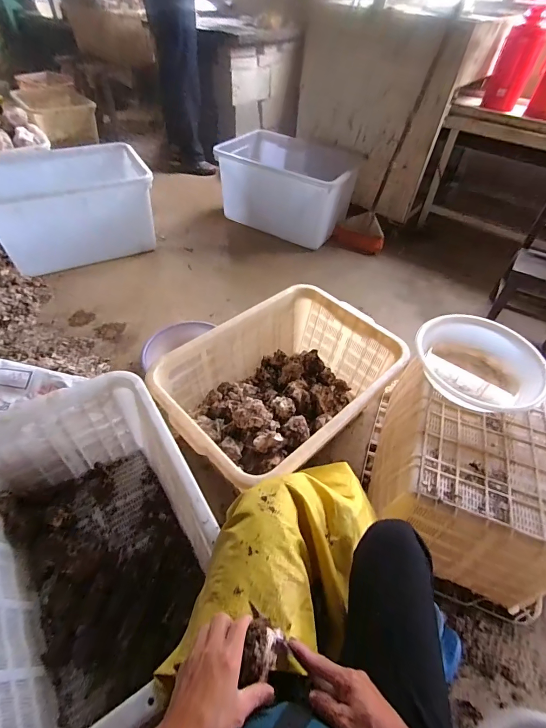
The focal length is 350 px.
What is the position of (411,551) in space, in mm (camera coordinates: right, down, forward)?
(221, 298, 556)

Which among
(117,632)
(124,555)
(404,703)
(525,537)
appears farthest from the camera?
(124,555)

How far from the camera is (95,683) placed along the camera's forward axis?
69.9cm

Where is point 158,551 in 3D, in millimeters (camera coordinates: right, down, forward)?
(-278, 455, 852)

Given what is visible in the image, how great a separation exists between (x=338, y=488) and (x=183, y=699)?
450 millimetres

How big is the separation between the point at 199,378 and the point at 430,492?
0.670 metres

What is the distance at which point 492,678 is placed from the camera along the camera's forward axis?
74.5 cm

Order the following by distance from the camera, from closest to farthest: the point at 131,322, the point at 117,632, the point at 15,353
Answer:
the point at 117,632, the point at 15,353, the point at 131,322

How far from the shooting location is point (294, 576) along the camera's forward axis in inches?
20.51

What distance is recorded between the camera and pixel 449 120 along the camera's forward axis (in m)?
1.663

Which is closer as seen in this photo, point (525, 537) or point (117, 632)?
point (525, 537)

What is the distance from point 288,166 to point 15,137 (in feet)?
4.640

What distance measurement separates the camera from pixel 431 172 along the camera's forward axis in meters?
1.831

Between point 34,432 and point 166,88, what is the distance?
2.237 m

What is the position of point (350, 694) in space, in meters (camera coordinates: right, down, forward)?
(0.088, 0.373, 0.396)

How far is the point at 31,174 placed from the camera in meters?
1.612

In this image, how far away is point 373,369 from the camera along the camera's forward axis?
109.7 centimetres

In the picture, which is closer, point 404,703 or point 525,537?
point 404,703

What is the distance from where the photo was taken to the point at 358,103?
1.672 m

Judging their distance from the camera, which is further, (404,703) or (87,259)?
(87,259)

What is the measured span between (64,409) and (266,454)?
1.660 feet

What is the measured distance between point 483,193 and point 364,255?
30.53 inches

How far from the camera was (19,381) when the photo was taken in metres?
0.993
